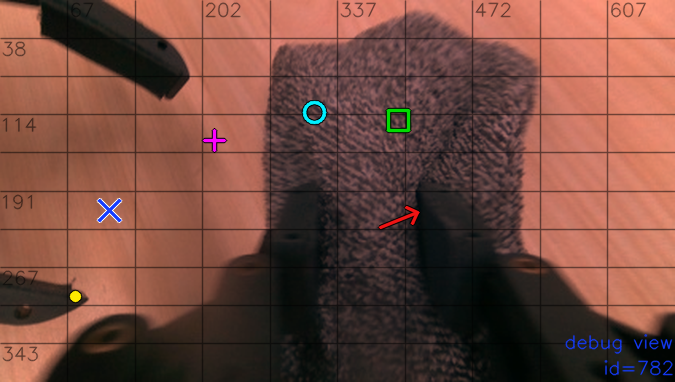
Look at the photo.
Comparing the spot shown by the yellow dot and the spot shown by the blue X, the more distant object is the spot shown by the blue X.
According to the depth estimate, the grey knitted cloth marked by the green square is ninety-one millimetres from the camera.
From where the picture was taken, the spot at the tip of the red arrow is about ninety millimetres away.
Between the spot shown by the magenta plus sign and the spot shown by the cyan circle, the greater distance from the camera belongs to the spot shown by the magenta plus sign.
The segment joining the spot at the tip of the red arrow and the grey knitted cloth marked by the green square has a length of twenty-five millimetres.
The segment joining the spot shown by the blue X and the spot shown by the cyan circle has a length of one hundred one millimetres.
